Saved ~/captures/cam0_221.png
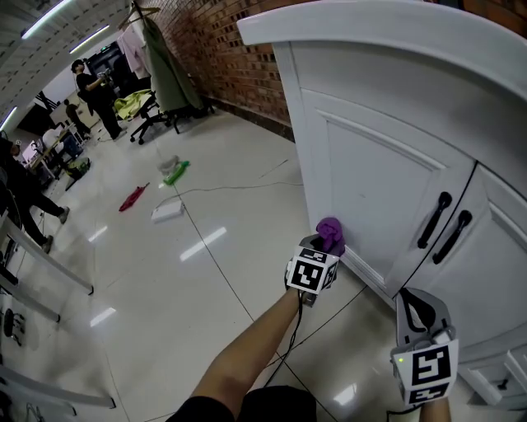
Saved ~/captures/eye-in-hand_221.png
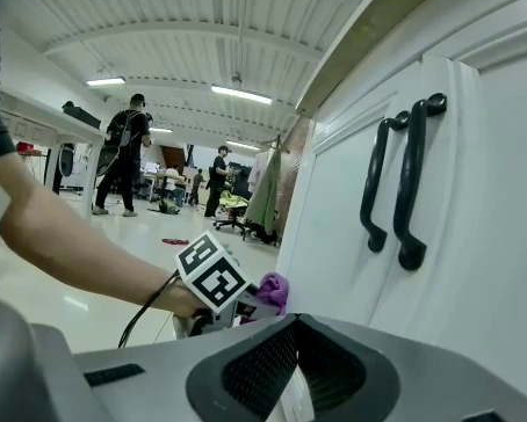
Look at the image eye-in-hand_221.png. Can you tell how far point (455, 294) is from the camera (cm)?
4.8 centimeters
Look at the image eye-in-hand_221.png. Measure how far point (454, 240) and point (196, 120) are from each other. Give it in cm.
574.5 centimeters
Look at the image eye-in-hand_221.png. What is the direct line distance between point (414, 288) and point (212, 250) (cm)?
20.8 centimeters
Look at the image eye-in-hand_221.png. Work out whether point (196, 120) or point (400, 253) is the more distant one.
point (196, 120)
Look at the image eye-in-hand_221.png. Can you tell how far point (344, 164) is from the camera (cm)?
21.4 centimeters
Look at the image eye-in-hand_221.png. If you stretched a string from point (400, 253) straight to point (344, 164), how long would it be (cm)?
15.8 centimeters
